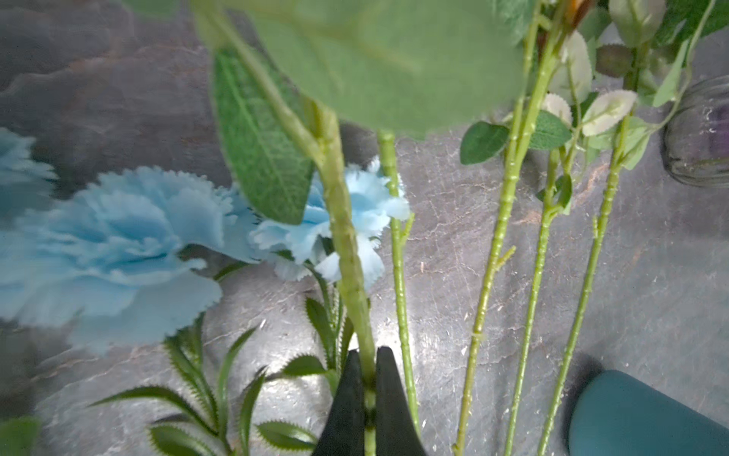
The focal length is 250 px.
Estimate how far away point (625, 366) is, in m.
0.281
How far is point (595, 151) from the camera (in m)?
0.177
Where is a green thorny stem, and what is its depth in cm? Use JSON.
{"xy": [401, 303], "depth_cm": 14.8}
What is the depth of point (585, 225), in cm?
23.1
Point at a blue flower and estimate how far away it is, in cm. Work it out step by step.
Location: (92, 268)
Endpoints: (118, 174), (118, 344)
Span in the image = 344 - 174 = 170 px
Real span ≈ 4.3 cm
Distance = focal length * real span / span in the image = 250 * 4.3 / 170 = 6.3 cm
